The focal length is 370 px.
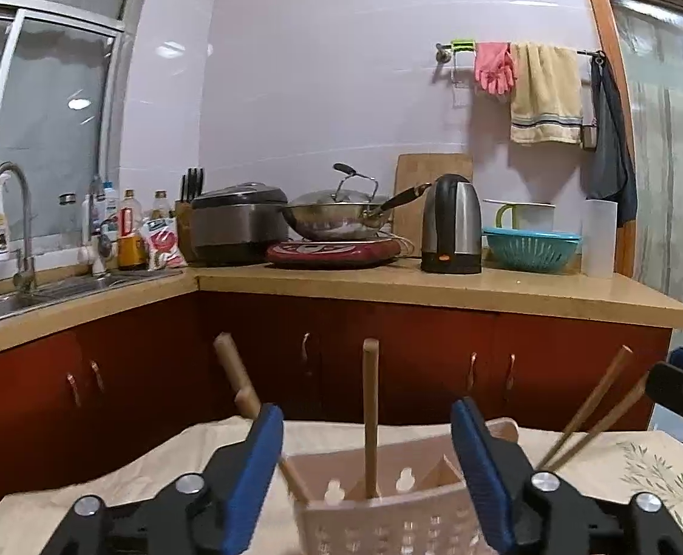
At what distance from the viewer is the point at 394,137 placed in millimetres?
1251

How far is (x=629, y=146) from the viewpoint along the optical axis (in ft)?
2.93

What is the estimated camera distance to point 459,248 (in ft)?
2.68

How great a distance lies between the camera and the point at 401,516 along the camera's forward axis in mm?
199

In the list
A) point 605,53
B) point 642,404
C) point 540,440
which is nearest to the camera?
point 540,440

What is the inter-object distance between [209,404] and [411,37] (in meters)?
1.41

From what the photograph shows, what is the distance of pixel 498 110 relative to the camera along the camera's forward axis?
1.09m

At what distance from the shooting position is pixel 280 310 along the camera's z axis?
2.761 ft

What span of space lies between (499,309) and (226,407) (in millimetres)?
759

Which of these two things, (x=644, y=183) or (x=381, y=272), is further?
(x=644, y=183)

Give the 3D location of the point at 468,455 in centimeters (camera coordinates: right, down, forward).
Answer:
(3.8, 5.2, 9.7)

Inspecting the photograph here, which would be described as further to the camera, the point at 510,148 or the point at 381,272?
the point at 510,148

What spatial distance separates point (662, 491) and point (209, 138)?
1.90 m

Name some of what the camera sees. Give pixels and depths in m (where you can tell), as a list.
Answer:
- pale slotted basket (394, 546): 0.205 m
- wooden chopstick (371, 418)
- worktop (668, 491)

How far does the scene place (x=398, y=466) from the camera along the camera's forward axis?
0.858 ft

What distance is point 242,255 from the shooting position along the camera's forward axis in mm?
1058

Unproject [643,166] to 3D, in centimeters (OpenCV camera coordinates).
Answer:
(120.5, -49.8, 109.3)

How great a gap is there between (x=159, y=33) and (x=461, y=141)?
4.558 feet
